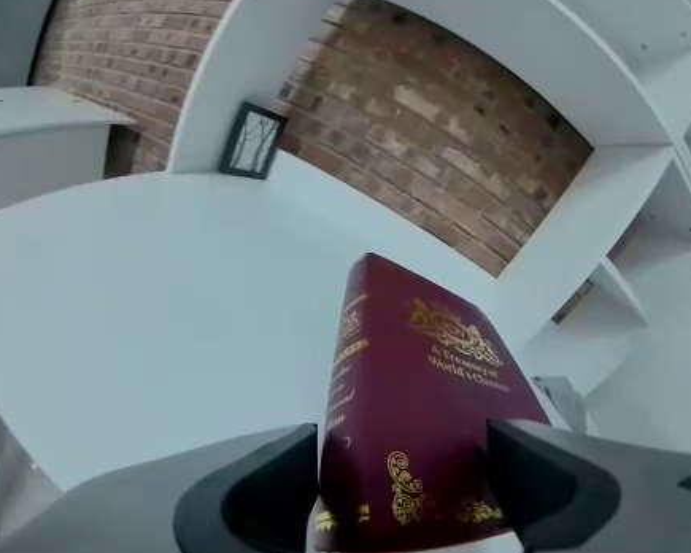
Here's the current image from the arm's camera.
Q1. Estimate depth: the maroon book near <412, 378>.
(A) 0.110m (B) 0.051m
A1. (A) 0.110m

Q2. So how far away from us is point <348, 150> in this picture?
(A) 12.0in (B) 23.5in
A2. (B) 23.5in

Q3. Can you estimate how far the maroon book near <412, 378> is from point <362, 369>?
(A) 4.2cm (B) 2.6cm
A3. (B) 2.6cm

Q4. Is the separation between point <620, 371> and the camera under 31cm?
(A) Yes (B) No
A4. (B) No

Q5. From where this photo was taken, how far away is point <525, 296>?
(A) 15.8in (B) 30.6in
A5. (A) 15.8in

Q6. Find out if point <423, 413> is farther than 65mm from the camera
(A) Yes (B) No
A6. (A) Yes

